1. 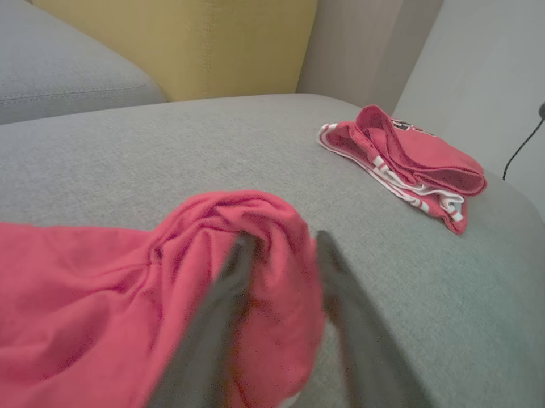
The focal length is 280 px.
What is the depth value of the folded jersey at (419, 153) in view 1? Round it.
27 centimeters
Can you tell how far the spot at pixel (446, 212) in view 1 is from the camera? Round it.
26 centimeters
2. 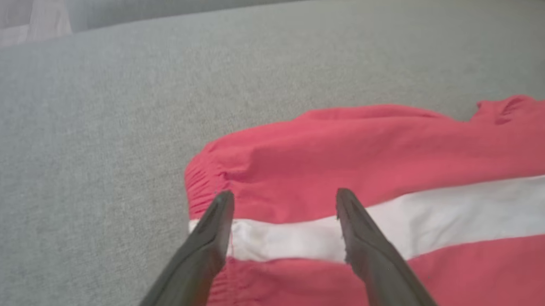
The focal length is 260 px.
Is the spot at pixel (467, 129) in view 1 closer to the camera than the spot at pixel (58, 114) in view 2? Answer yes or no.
no
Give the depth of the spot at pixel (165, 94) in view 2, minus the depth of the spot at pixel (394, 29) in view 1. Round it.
-36 centimeters
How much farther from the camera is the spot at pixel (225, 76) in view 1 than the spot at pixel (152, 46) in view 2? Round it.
29 centimeters
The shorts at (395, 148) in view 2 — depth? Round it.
14 centimeters
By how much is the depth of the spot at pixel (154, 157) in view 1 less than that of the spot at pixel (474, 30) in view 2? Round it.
6 centimeters
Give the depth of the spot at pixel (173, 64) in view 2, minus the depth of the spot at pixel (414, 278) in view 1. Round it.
4 centimeters
